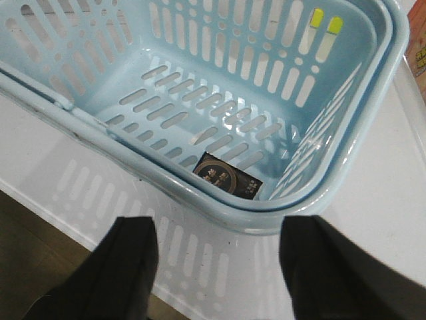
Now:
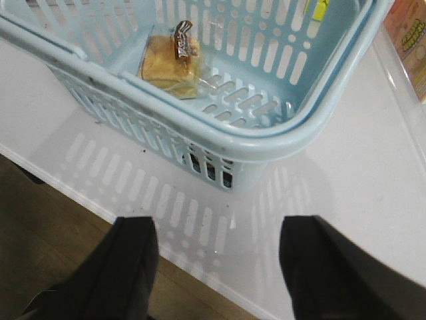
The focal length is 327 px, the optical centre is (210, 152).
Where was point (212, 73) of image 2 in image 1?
[212, 91]
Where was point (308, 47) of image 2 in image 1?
[317, 71]
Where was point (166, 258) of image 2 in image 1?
[164, 300]
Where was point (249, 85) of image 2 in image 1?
[252, 105]
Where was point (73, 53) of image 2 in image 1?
[56, 102]
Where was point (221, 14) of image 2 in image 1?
[222, 31]
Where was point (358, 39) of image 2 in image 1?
[377, 84]
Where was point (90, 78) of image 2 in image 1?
[74, 133]
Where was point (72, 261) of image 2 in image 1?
[71, 263]
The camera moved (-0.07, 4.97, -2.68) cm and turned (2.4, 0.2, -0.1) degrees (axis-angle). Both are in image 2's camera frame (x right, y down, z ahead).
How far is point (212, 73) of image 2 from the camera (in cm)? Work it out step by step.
Same point in image 1: (212, 91)
Lens distortion: small
Corrected for the turn = (212, 91) rotated by (-2.4, -0.2, 0.1) degrees = (211, 105)
Shift in y = 105 - 73 = 32 px
Pixels from centre = 105 - 152 = -47 px
Depth = (focal length * move down - pixels from centre * move ahead) / shift = (327 * 4.97 - (-47) * (-2.68)) / 32 = (1625.19 - 125.96) / 32 = 1499.23 / 32 = 46.9 cm
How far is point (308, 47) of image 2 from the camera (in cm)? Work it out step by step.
Same point in image 1: (317, 71)
Lens distortion: small
Corrected for the turn = (317, 71) rotated by (-2.4, -0.2, 0.1) degrees = (315, 86)
Shift in y = 86 - 47 = 39 px
Pixels from centre = 86 - 152 = -66 px
Depth = (focal length * move down - pixels from centre * move ahead) / shift = (327 * 4.97 - (-66) * (-2.68)) / 39 = (1625.19 - 176.88) / 39 = 1448.31 / 39 = 37.1 cm
